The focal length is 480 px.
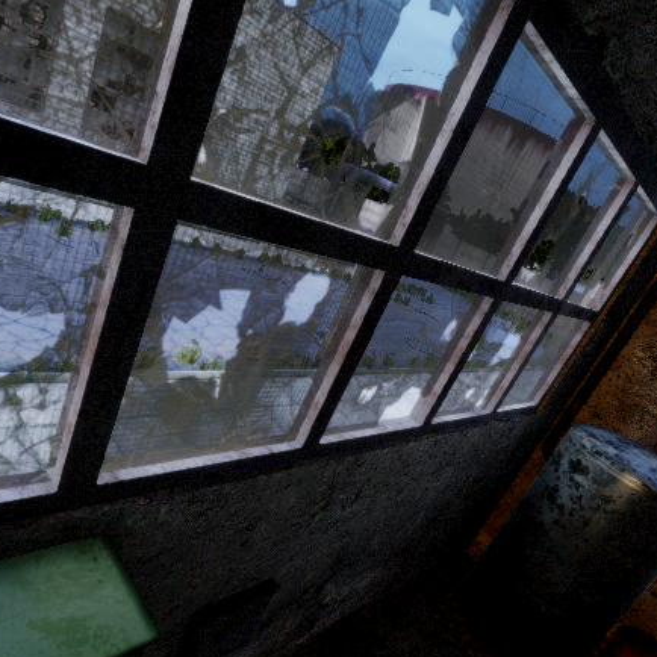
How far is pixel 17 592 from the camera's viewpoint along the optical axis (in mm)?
1489

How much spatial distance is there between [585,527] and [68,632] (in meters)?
5.06

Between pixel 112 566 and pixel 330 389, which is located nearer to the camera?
pixel 112 566

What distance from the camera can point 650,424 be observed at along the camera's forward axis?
5.99 meters

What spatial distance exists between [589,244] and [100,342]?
4063 millimetres

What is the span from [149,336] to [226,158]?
21141 millimetres

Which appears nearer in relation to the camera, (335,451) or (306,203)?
(335,451)

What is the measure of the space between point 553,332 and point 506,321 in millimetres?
4694

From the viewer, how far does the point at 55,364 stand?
731 cm

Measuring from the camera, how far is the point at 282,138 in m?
30.1

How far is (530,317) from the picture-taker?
38925mm

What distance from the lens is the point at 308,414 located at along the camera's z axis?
8.66 ft

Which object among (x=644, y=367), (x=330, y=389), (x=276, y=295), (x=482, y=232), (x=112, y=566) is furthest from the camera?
(x=482, y=232)

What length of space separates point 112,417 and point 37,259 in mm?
11036

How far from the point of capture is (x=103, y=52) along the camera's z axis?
95.8 ft

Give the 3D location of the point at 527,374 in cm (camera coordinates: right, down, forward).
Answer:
(857, 204, 2167)

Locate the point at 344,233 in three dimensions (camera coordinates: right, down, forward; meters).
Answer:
(0.06, -0.39, 2.04)

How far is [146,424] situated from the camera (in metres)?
6.90

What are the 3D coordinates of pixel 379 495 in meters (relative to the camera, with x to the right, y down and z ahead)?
(0.38, 1.29, 3.71)

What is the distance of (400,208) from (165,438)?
5648 millimetres

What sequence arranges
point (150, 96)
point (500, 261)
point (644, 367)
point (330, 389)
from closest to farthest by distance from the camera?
point (150, 96), point (330, 389), point (500, 261), point (644, 367)

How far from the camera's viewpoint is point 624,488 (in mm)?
4856

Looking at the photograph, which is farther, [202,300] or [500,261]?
[202,300]
